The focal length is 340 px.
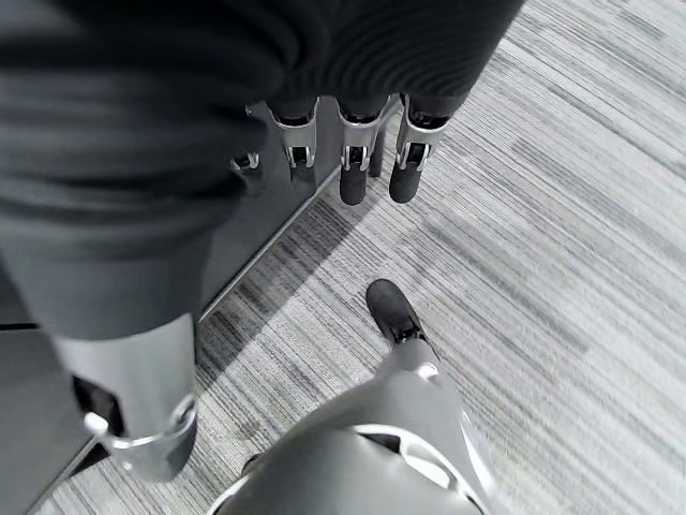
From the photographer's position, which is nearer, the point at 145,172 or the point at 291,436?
the point at 145,172

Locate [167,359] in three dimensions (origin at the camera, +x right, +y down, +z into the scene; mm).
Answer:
(-38, 21, 82)

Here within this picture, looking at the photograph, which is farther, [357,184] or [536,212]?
[536,212]

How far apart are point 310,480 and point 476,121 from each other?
2.159 feet

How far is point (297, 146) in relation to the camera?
152 mm

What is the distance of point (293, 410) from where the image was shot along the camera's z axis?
0.584 m

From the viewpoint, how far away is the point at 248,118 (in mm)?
65

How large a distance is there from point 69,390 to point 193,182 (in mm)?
340

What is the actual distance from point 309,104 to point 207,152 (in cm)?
8.2

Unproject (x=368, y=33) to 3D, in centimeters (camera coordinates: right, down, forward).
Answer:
(0.8, -4.7, 6.6)

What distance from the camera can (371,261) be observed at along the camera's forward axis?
600 mm

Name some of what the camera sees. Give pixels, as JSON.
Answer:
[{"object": "striped floor", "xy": [556, 214]}]

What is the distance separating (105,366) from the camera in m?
0.073

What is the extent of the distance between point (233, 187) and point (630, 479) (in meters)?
0.687

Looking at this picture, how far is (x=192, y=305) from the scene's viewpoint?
3.41 inches

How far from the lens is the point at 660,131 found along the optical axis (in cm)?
54.8

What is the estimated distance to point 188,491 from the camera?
0.593 metres

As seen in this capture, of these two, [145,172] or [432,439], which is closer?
[145,172]
